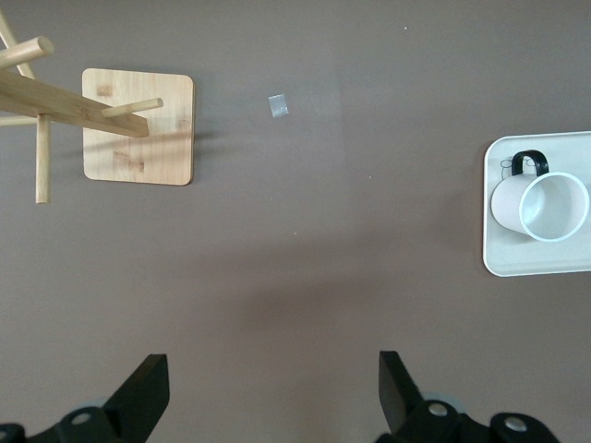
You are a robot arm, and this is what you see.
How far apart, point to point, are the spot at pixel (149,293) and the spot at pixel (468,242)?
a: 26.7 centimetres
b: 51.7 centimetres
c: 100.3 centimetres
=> b
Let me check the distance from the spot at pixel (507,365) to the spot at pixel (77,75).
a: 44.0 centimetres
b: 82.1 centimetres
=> b
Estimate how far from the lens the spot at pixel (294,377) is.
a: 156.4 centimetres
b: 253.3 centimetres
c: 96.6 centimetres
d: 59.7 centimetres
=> d
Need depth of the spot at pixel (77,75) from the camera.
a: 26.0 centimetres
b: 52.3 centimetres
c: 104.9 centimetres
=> b
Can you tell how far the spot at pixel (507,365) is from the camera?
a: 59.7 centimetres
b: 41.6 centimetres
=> a
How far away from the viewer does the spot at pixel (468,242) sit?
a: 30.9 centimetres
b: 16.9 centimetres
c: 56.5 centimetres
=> c
